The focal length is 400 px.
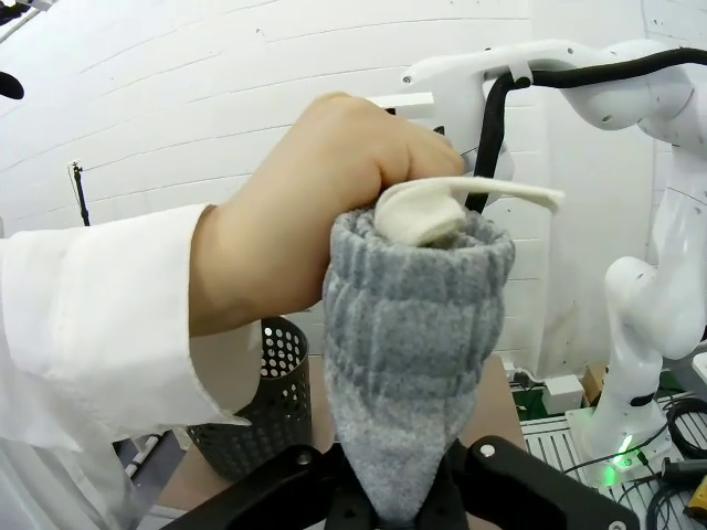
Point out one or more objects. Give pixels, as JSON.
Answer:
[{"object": "ribbed waistband", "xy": [414, 332]}]

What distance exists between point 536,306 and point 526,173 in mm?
611

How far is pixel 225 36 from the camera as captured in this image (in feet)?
5.151

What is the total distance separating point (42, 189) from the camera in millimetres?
1903

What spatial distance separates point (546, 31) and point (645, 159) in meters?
0.725

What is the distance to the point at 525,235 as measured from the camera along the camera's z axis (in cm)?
163.6

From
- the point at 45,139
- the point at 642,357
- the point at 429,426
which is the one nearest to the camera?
the point at 429,426

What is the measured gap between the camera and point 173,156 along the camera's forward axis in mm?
1769

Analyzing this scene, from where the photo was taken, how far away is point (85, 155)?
1801 millimetres

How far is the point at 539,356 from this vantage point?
1.785 metres

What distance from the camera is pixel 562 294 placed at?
65.77 inches

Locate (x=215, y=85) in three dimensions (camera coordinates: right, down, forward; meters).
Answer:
(-0.632, -0.858, 1.649)

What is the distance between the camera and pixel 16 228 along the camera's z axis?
6.700ft

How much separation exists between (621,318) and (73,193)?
8.239ft

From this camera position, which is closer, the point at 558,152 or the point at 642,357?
the point at 642,357

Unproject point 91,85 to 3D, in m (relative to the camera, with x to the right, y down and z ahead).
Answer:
(-1.403, -0.993, 1.661)

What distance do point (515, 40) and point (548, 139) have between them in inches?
18.66

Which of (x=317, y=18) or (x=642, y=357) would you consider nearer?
(x=642, y=357)
